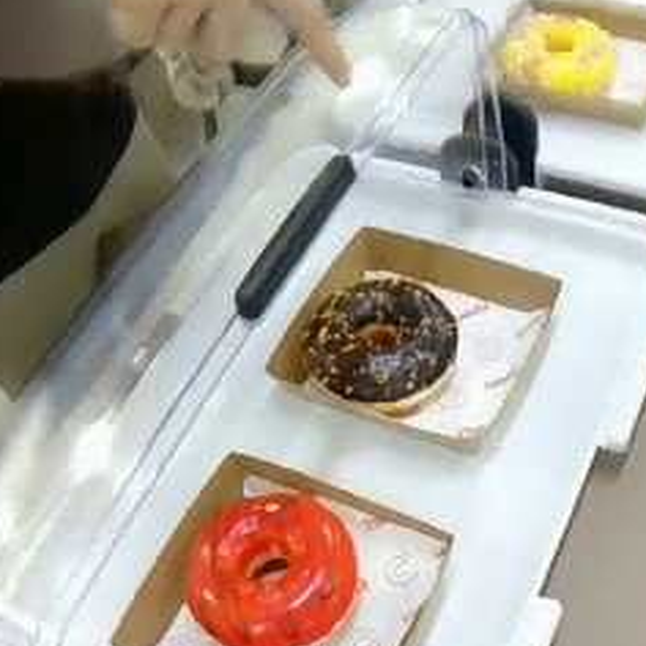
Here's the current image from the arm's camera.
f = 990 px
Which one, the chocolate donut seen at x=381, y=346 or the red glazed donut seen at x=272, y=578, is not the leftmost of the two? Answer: the chocolate donut
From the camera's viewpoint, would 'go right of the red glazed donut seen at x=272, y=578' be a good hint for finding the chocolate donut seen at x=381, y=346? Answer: yes
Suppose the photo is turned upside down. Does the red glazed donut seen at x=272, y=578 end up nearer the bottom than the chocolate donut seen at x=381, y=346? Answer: no
